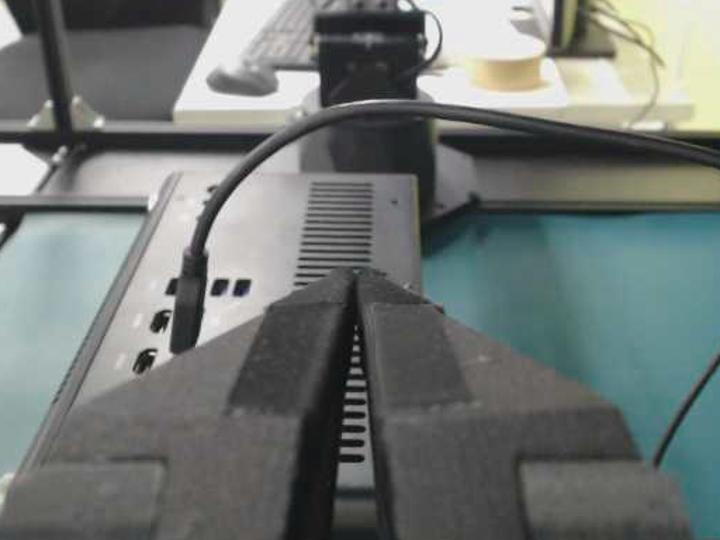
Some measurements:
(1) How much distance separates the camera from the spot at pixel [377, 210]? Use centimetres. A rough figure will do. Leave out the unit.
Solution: 39
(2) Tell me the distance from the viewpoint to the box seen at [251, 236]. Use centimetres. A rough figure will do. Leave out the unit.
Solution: 37
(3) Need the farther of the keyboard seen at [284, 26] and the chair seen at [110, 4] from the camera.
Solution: chair
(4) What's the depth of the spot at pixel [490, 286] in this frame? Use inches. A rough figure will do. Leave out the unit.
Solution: 26
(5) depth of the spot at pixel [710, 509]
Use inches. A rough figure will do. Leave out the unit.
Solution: 19
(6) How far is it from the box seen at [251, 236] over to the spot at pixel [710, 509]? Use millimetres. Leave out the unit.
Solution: 301
